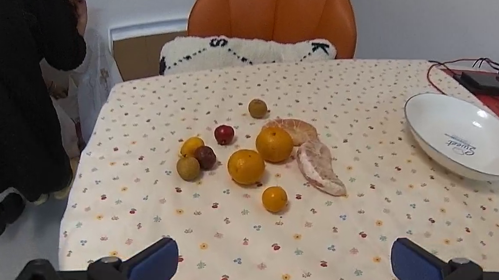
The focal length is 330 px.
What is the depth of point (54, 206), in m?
1.161
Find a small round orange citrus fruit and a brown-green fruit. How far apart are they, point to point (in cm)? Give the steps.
Small round orange citrus fruit: at (245, 166), depth ≈ 33.3 cm
Brown-green fruit: at (187, 166), depth ≈ 33.9 cm
Gap across the image ≈ 6.5 cm
Depth gap = 33.9 - 33.3 = 0.6 cm
Straight-line distance = sqrt(gap across the image^2 + depth gap^2) = sqrt(6.5^2 + 0.6^2) = 6.5 cm
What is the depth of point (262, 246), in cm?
29.1
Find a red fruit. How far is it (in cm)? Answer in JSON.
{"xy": [223, 133], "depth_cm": 39.3}
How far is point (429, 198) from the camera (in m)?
0.358
